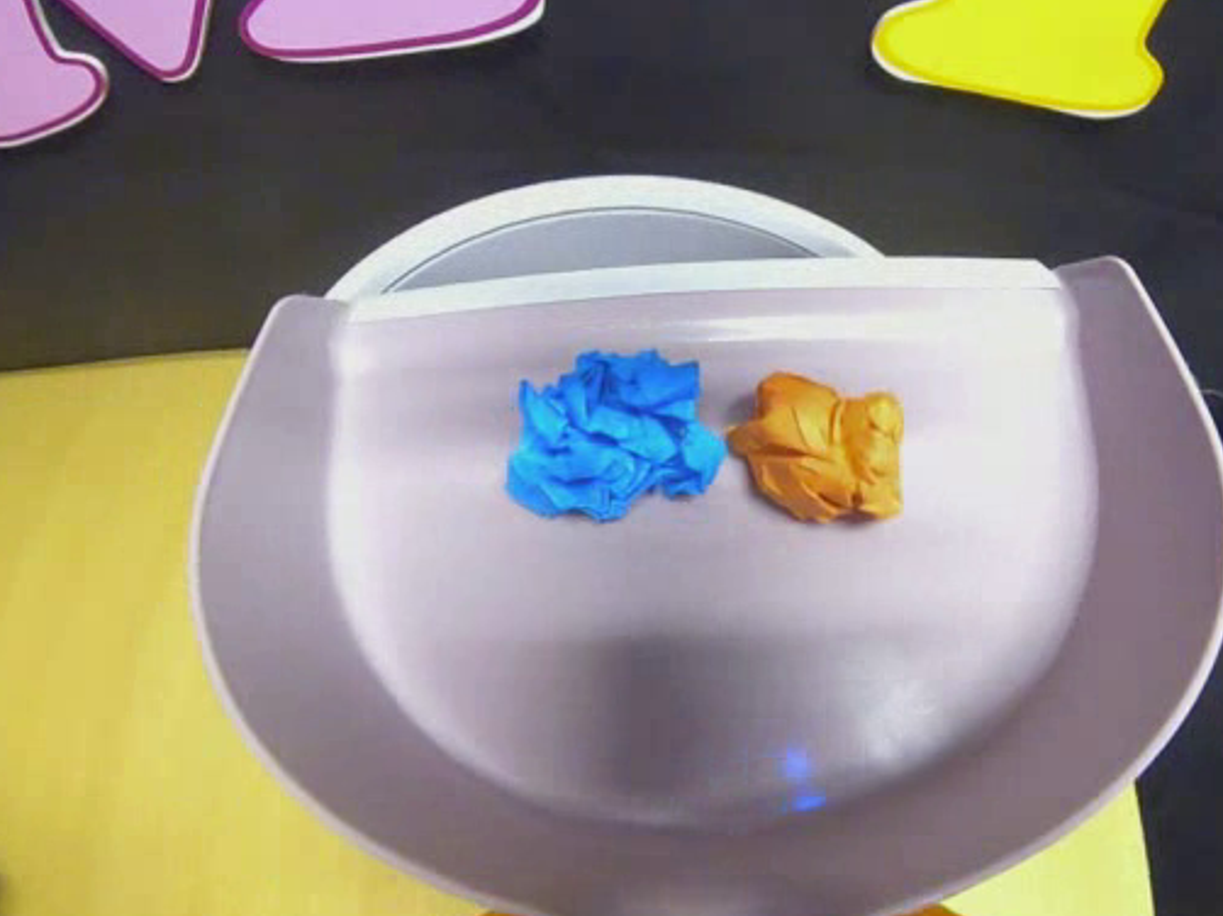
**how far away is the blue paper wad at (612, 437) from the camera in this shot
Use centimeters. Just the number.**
16.2

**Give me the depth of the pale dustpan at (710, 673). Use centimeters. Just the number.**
15.6

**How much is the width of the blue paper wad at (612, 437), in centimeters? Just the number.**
4.4

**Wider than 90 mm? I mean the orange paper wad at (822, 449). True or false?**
False

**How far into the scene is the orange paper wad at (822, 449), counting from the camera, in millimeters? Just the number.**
156

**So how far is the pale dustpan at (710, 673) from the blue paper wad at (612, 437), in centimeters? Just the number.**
5.9

